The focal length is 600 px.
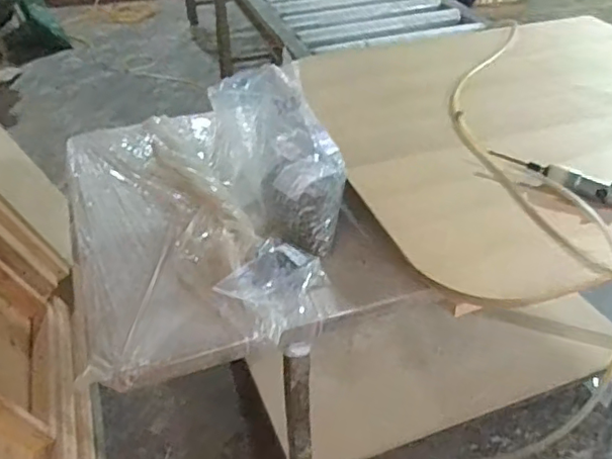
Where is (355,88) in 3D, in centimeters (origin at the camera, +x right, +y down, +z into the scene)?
(11.8, -33.4, 143.6)

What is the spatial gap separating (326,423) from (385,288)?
0.617 metres

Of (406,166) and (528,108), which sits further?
(528,108)

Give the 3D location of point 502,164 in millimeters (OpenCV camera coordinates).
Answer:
(377, -125, 1164)

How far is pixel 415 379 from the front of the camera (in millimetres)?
1603

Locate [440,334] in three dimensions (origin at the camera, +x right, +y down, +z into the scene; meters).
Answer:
(0.361, 0.281, 1.618)

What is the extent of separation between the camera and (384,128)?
1281 mm

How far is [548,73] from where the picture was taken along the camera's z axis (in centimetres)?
152.6

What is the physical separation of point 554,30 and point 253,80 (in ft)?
3.195

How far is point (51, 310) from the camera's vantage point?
1672 millimetres

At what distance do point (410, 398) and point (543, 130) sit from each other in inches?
29.84

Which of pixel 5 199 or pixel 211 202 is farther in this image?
pixel 5 199

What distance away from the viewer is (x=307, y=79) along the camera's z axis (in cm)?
145.6

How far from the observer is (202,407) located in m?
1.630

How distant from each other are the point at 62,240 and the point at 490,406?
130.6cm

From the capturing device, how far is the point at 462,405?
160.6 cm

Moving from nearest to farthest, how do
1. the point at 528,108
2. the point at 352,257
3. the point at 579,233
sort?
the point at 579,233
the point at 352,257
the point at 528,108

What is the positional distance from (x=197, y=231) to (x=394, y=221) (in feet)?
1.187

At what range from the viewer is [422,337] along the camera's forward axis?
1615mm

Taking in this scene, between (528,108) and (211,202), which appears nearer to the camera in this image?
(211,202)

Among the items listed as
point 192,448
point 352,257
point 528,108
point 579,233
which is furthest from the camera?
point 192,448

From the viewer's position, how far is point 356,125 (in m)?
1.284

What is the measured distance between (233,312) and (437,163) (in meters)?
0.507
